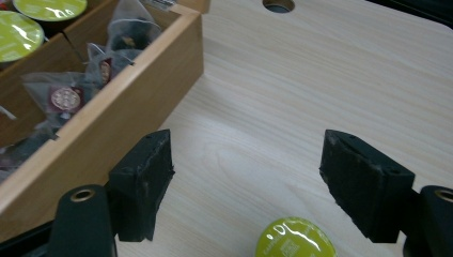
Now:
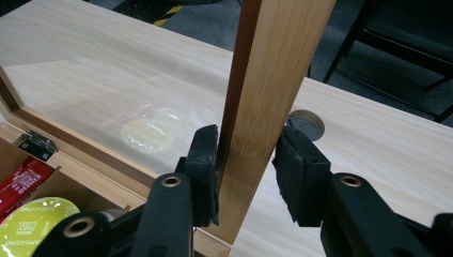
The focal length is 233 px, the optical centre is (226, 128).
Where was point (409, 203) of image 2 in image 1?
[358, 53]
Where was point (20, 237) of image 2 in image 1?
out of view
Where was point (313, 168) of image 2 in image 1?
on the gripper
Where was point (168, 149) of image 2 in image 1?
hidden
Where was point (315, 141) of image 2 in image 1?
[285, 13]
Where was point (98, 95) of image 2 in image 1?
out of view
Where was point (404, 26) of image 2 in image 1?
out of view
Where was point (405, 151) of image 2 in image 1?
[361, 24]
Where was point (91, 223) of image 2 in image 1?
on the gripper
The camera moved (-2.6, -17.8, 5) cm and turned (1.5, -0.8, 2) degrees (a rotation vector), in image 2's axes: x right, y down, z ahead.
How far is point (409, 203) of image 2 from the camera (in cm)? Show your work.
In image 1: (358, 53)
Lens distortion: small
Corrected for the turn = (358, 53) rotated by (-1.5, 0.8, -2) degrees = (359, 55)
Shift in y = 55 − 203 = -148 px
Pixels from centre = 55 − 128 = -73 px
Depth = (focal length × move down − pixels from centre × move ahead) / shift = (233 × (-17.8) − (-73) × 5) / (-148) = (-4147.4 − (-365)) / (-148) = -3782.4 / (-148) = 25.6 cm
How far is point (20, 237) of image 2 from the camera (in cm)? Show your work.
In image 1: out of view, so can't triangulate
Depth ≈ 15.7 cm
